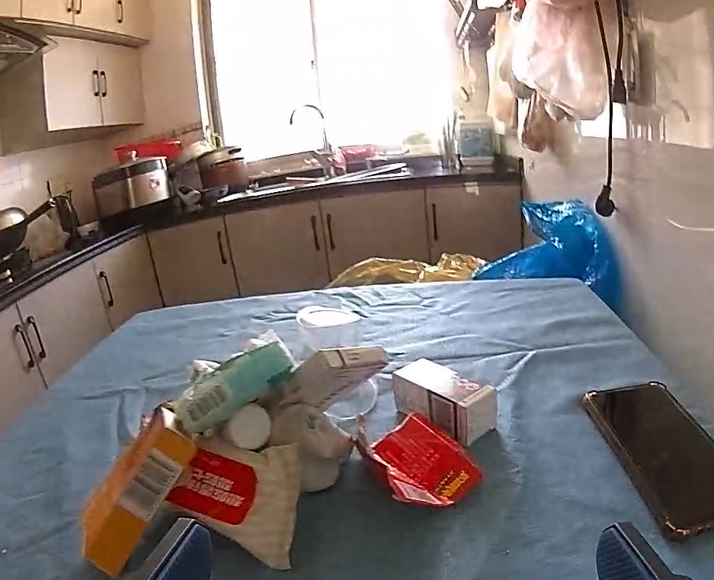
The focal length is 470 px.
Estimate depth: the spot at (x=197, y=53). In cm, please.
206.2 cm
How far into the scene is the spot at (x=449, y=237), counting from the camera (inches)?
64.3 in
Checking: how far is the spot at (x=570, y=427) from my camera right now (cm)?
31.4 cm
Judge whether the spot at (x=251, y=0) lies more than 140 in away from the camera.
no
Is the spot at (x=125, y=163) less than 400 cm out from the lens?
yes
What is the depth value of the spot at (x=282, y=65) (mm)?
2109 mm
